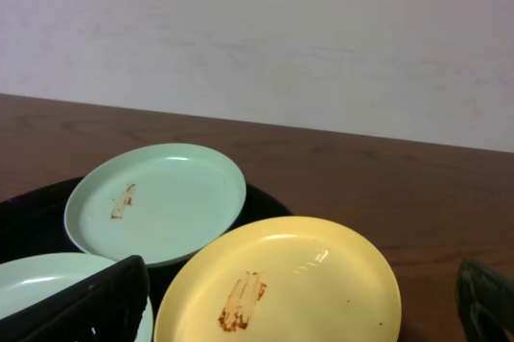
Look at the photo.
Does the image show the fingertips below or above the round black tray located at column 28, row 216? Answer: below
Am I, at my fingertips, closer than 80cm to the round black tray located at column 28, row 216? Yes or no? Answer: yes
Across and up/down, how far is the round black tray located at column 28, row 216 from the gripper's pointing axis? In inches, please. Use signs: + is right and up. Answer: (-12.5, -5.0)
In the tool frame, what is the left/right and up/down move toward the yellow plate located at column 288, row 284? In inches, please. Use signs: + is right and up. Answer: (-0.4, -5.7)
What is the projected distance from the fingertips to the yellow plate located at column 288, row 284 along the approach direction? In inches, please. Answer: 5.8
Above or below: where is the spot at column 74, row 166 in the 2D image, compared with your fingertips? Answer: above
